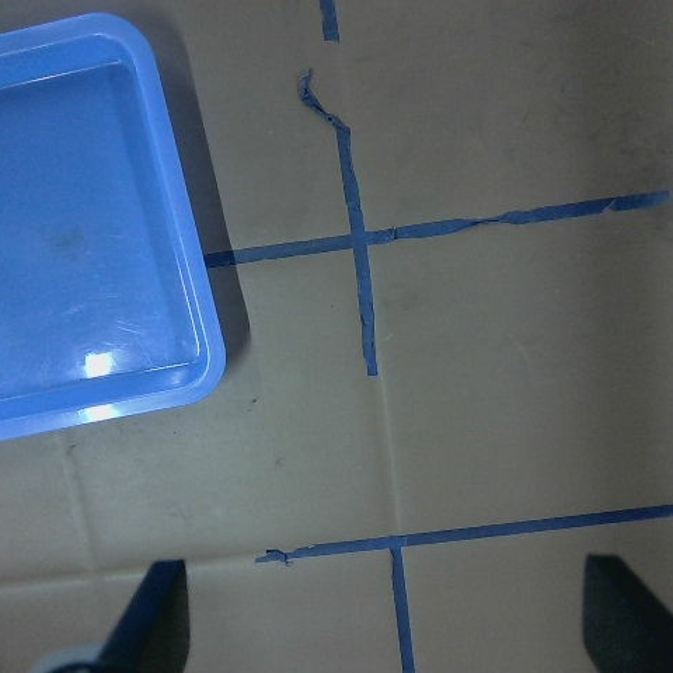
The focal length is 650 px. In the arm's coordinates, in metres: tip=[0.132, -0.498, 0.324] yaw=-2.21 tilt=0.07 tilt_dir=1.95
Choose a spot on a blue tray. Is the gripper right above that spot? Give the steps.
Blue tray: at (48, 297)
Going straight down, the gripper lands at: (366, 349)
Gap right in the picture ≈ -0.234 m
Gap up in the picture ≈ 0.044 m
Picture right, in the arm's axes = (cos(yaw), sin(yaw)) = (cos(-2.21), sin(-2.21)) = (-0.597, -0.803)
Picture up, in the arm's axes = (-sin(yaw), cos(yaw)) = (0.803, -0.597)
Move = gap right * picture right + gap up * picture up = -0.234 * (-0.597, -0.803) + 0.044 * (0.803, -0.597) = (0.175, 0.162) m
Target = tip + move = (0.132, -0.498) + (0.175, 0.162) = (0.307, -0.336) m
Length of the move = sqrt(0.175^2 + 0.162^2) = 0.238 m
Lined up (within 0.02 m)? 0.238 >= 0.02, so no
